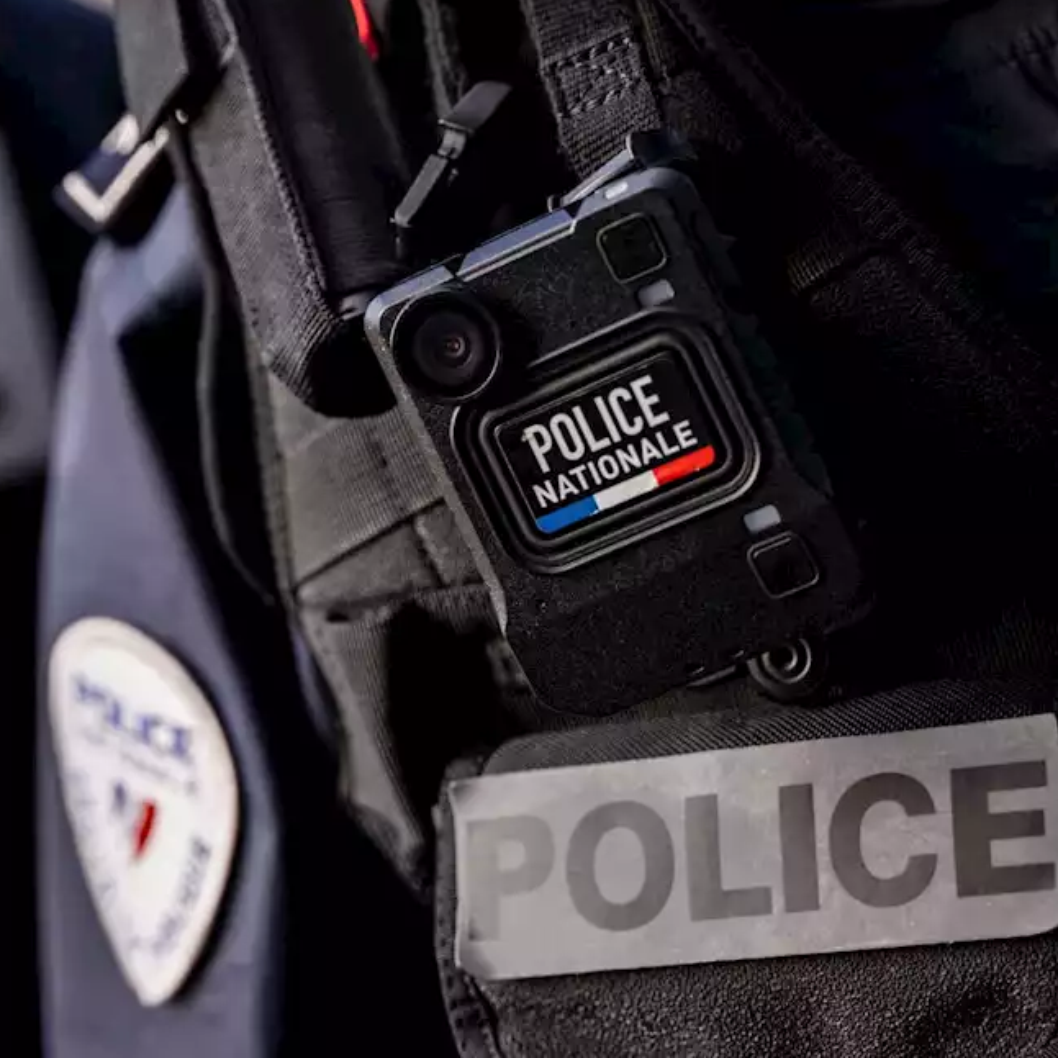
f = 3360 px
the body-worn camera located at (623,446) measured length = 3.8 inches
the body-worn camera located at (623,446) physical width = 2.4 inches
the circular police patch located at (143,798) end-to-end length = 3.4 inches
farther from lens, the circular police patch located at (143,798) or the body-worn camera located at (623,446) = The circular police patch
